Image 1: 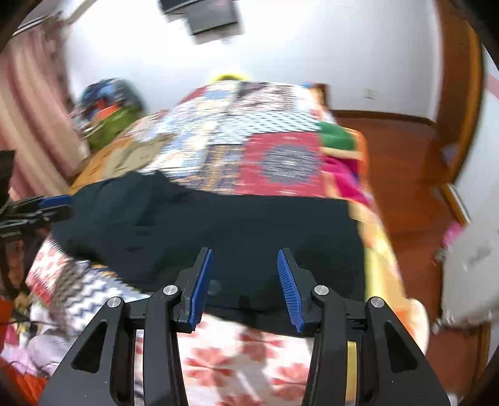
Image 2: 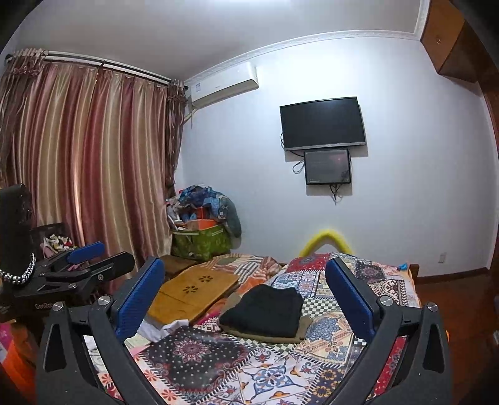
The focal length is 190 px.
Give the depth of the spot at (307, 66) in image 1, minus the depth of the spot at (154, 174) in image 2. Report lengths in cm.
-66.2
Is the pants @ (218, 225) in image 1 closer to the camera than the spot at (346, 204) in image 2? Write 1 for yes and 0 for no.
1
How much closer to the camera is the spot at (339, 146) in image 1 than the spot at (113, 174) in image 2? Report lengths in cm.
106.4
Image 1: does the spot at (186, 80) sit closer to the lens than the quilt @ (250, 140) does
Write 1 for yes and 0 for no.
0
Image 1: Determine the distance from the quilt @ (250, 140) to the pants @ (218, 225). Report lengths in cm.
23.3
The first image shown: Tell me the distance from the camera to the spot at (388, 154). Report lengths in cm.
107.5
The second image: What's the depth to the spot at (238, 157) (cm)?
196.8
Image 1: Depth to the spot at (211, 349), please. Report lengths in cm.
15.0
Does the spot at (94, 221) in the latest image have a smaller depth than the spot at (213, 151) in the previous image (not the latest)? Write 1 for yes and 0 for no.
0
